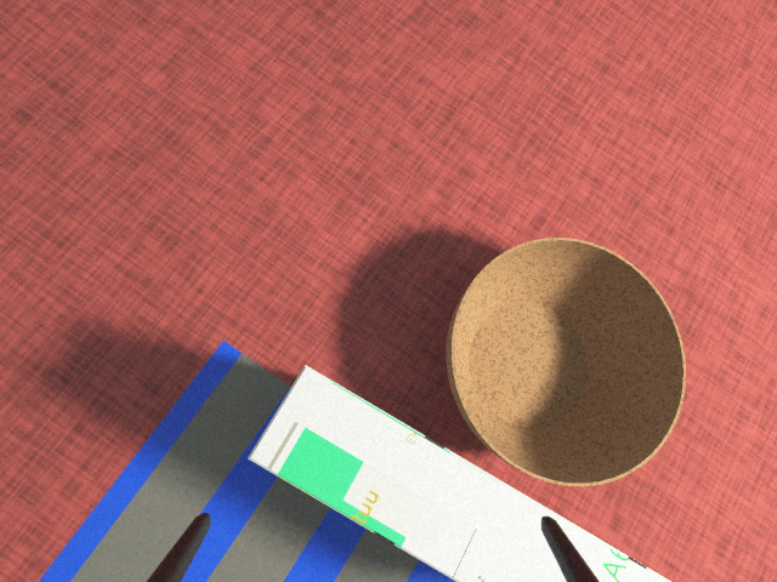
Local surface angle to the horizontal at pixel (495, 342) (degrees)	0°
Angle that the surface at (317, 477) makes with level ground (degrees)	0°
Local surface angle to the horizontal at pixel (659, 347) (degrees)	80°
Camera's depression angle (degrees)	75°
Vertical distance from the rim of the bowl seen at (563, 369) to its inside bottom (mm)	49 mm
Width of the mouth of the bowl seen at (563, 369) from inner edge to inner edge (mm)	112 mm
